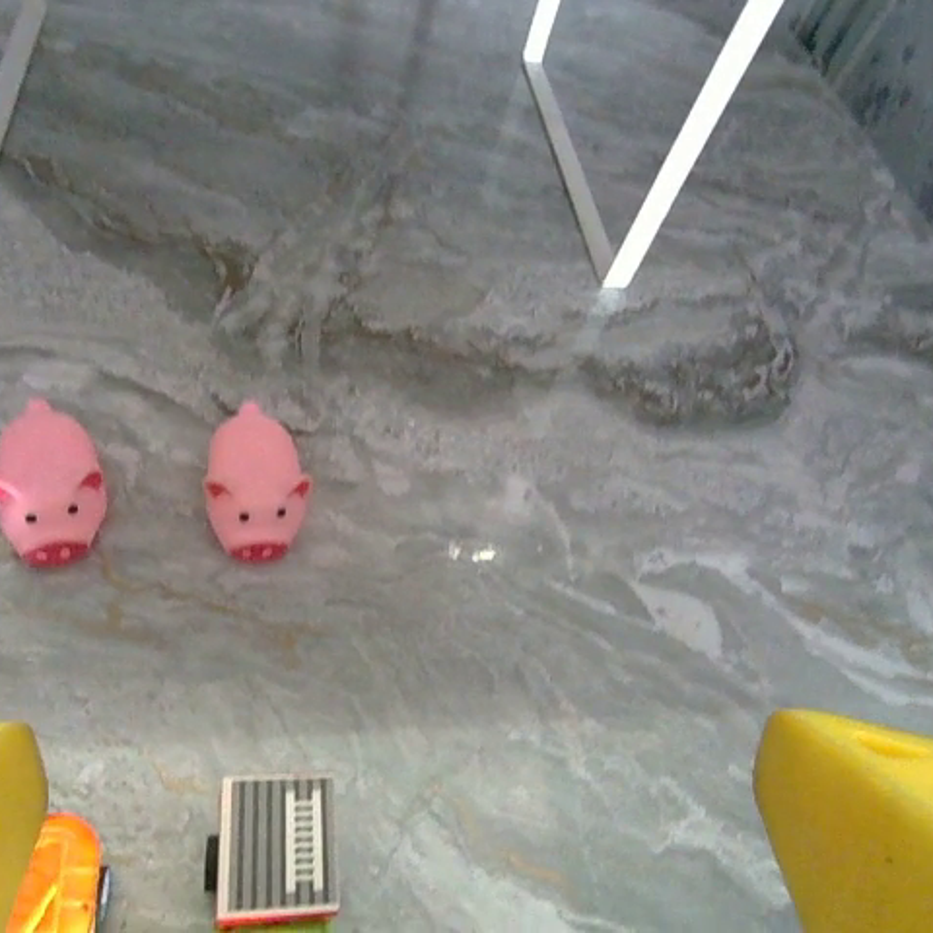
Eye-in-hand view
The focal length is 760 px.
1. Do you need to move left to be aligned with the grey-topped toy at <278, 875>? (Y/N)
Y.
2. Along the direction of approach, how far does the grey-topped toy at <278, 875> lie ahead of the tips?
Approximately 40 mm.
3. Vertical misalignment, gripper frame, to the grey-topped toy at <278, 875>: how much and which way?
Down by 76 mm.
